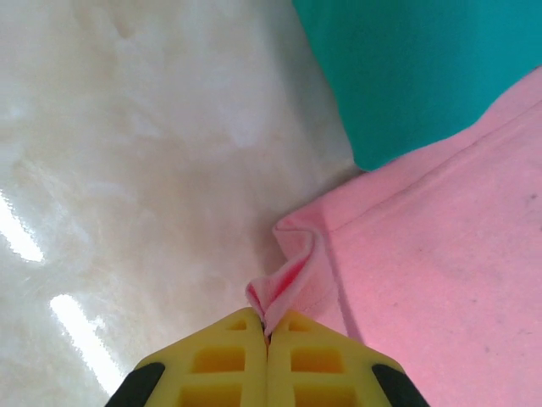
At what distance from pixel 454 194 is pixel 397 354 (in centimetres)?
8.4

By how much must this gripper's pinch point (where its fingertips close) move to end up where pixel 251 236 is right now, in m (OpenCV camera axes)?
(-0.007, -0.022, 0.044)

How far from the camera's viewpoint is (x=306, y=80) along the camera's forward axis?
13.4 centimetres

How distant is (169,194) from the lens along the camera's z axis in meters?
0.126

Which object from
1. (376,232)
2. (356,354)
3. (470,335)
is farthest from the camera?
(470,335)

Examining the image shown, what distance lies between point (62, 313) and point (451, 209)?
0.173 metres

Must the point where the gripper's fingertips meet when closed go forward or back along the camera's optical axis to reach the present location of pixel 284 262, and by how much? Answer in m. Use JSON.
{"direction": "forward", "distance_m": 0.050}

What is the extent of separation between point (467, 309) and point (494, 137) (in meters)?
0.089

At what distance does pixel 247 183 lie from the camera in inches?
5.27

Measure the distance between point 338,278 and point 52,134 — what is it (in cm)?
12.6

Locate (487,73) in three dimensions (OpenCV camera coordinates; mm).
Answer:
(78, -46, 115)

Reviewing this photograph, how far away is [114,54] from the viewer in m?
0.114

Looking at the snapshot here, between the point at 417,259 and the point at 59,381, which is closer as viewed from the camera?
the point at 59,381

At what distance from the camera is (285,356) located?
0.068 metres

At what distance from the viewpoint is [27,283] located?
0.117m

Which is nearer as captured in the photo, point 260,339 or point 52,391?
point 260,339

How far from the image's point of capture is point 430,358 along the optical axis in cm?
17.2

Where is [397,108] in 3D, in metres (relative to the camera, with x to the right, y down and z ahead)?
(0.044, -0.033, 0.111)

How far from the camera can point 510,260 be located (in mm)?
175

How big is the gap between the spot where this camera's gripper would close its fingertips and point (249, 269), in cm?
4.7

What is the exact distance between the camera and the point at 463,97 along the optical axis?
4.40 inches

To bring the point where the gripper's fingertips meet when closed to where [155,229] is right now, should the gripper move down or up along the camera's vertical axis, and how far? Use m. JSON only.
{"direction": "up", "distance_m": 0.025}

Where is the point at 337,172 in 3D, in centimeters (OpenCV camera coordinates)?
(3.1, -1.5, 14.4)

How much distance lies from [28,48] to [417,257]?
17.6 cm

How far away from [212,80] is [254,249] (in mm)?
68

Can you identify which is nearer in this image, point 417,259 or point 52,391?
point 52,391

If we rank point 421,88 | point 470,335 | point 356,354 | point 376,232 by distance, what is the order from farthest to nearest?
1. point 470,335
2. point 376,232
3. point 421,88
4. point 356,354
